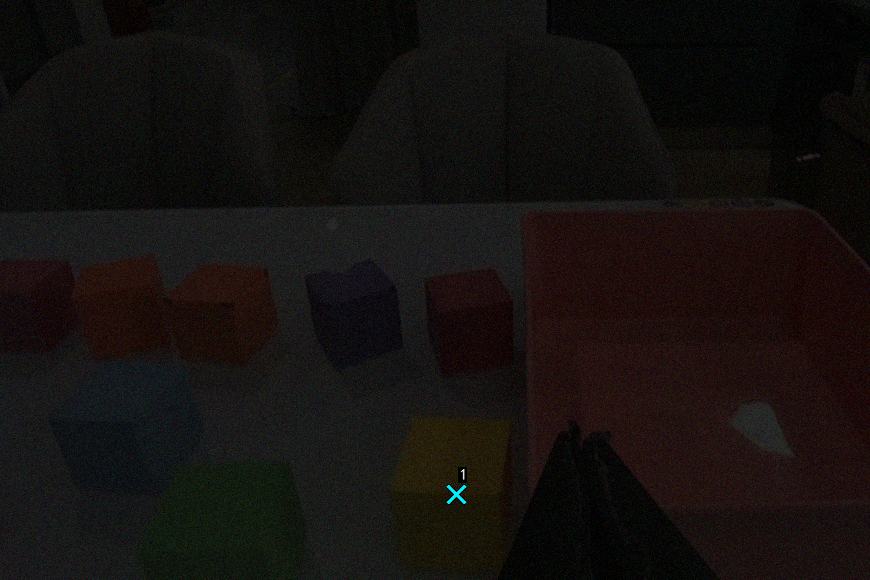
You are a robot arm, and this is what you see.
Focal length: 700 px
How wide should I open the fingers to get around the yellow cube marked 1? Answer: The real-world width of the yellow cube marked 1 is close to 0.063 m.
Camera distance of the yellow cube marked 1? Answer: The distance between the camera and the yellow cube marked 1 comes out to 0.364 m.
